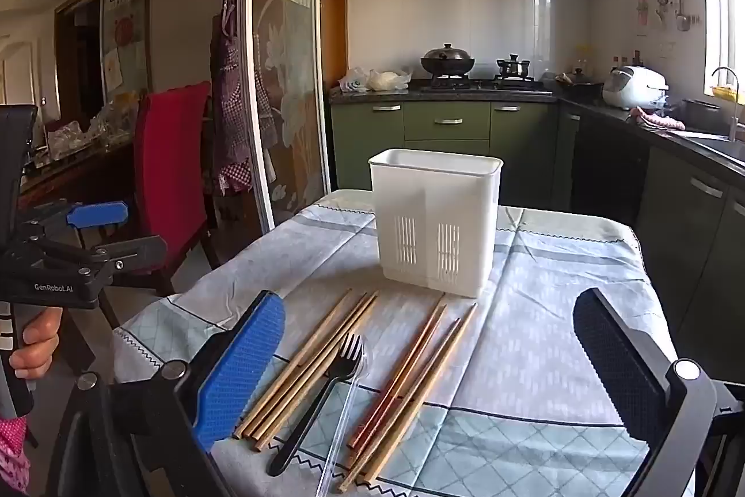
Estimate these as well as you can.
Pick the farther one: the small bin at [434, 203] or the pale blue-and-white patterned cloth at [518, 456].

the small bin

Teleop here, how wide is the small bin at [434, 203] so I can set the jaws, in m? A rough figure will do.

0.14 m

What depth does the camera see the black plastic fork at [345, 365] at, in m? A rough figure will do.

0.31 m

